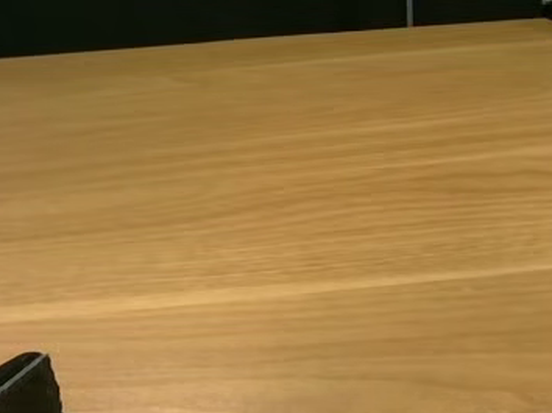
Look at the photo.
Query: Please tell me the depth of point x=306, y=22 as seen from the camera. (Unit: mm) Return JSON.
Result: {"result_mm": 678}
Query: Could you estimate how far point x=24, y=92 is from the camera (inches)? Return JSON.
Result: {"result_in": 21.2}
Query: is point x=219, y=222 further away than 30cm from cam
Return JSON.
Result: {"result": true}
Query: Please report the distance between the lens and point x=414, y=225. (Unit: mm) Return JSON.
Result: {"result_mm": 344}
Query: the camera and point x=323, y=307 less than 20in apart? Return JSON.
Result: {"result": true}
